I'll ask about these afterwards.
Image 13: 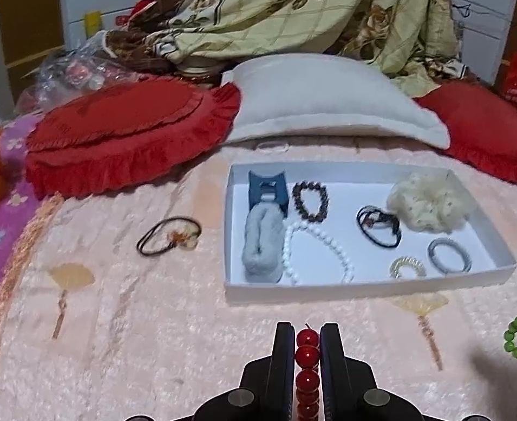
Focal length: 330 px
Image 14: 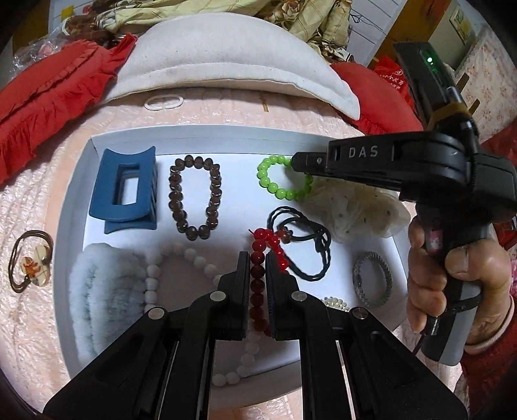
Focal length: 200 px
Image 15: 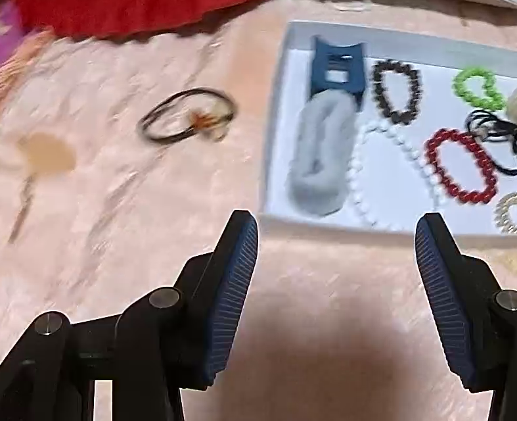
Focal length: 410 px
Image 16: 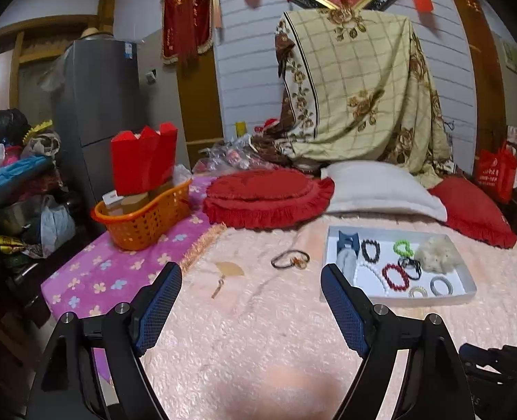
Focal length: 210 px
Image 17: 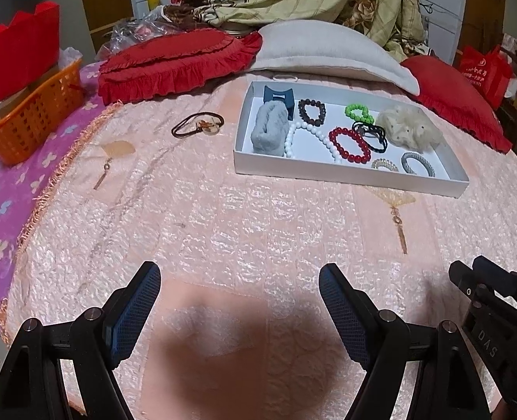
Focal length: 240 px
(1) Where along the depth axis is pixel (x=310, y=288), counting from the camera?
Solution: ~19.8 cm
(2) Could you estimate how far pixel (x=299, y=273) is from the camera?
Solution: ~20.7 cm
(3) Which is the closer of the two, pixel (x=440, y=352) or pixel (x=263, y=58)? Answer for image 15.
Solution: pixel (x=440, y=352)
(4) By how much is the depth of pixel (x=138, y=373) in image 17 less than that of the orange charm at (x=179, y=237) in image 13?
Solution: 23.2 cm
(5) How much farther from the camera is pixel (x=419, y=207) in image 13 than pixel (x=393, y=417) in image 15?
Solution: 18.0 cm
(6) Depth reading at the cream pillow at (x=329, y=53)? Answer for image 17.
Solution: ~41.5 cm
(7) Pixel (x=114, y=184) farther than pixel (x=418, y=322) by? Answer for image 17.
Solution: ~9.7 cm
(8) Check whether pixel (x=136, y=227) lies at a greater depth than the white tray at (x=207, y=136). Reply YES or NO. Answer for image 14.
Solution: NO
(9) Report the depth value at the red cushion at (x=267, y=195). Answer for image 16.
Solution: ~54.7 cm
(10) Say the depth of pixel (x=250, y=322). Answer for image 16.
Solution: ~30.0 cm
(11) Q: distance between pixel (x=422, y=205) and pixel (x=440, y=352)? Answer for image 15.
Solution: ~10.8 cm
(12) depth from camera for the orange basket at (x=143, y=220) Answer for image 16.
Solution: ~48.0 cm
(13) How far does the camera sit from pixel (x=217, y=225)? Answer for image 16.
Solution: ~59.6 cm
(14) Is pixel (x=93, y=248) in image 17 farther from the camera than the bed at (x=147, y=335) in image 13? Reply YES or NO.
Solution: NO
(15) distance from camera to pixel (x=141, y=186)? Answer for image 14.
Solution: ~12.6 cm
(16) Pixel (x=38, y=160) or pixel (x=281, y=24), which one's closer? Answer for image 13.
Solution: pixel (x=38, y=160)
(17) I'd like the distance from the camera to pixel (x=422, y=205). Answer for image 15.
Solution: ~27.7 cm
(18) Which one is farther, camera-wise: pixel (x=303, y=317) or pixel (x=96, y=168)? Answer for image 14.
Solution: pixel (x=96, y=168)
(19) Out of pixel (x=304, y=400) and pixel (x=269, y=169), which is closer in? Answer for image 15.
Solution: pixel (x=304, y=400)
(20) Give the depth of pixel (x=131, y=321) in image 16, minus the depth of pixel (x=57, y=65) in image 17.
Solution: -26.1 cm
